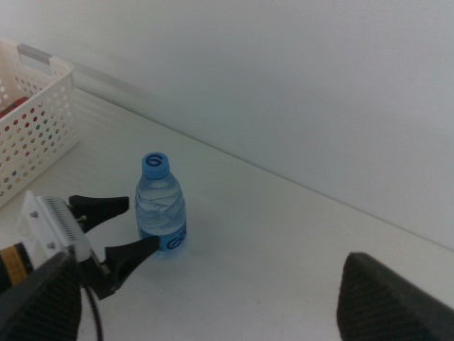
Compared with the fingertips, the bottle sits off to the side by 3.8 centimeters left.
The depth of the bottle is 51.4 centimeters.
